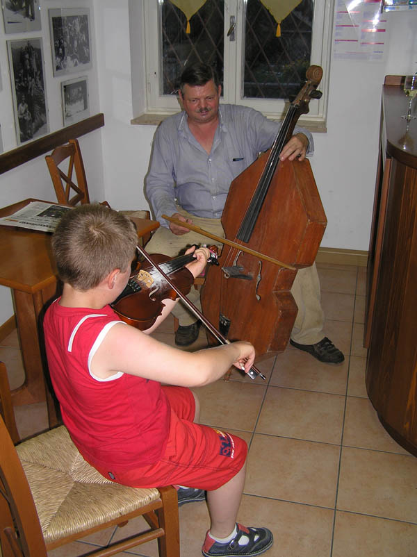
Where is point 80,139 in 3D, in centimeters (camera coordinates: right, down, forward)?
(-80, -87, 337)

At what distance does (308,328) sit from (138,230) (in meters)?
0.94

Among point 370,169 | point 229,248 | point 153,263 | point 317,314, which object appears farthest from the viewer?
point 370,169

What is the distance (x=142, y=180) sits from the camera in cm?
373

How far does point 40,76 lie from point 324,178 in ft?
5.89

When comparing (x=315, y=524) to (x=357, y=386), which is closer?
(x=315, y=524)

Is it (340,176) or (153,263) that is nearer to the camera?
(153,263)

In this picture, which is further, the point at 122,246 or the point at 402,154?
the point at 402,154

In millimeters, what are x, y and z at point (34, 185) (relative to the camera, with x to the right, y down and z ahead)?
(-928, -495, 2881)

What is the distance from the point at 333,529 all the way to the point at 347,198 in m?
2.28

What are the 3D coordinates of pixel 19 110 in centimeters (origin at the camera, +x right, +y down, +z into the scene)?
(-92, -82, 264)

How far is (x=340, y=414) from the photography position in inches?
87.1

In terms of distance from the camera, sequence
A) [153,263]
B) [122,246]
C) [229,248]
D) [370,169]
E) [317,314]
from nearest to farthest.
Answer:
[122,246] < [153,263] < [229,248] < [317,314] < [370,169]

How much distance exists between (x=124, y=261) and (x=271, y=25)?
2.79 m

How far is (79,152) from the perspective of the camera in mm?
2965

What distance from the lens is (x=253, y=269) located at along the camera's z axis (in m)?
1.99

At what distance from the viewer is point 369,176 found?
134 inches

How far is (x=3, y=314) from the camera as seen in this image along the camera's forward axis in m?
2.76

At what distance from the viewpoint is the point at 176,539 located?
4.49 feet

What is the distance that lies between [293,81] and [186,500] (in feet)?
8.88

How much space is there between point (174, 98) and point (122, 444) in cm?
289

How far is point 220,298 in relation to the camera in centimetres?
218

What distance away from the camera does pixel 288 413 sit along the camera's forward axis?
87.5 inches
